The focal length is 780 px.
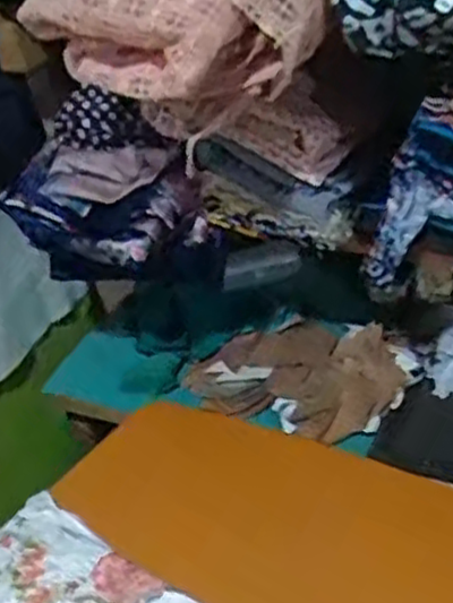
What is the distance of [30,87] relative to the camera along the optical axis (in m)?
1.191

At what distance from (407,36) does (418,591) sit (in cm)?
51.1

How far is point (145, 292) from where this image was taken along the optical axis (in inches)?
49.06

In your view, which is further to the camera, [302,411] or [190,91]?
[302,411]

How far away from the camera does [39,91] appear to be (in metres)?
1.186

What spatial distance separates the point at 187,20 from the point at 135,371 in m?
0.600

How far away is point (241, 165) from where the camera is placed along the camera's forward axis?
3.178ft

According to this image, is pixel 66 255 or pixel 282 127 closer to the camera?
pixel 282 127

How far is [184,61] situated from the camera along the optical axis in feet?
2.412

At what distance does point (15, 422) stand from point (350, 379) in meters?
0.577

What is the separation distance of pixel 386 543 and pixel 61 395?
2.159ft

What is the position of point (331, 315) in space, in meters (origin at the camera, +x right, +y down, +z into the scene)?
(0.173, 0.024, 1.289)

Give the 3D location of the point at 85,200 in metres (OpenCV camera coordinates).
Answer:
(-0.171, -0.119, 1.012)

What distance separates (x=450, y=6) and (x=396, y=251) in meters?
0.272

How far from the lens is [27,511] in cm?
85.1

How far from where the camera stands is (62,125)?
1.080m

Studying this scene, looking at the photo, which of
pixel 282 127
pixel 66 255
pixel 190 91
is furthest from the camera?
pixel 66 255

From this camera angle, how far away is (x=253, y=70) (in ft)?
2.633

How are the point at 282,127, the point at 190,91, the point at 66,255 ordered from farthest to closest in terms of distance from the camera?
the point at 66,255, the point at 282,127, the point at 190,91

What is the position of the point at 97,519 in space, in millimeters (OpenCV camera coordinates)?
(-128, 218, 773)

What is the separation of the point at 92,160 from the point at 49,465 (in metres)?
0.569

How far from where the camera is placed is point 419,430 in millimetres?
1012

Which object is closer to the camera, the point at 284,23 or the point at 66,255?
the point at 284,23
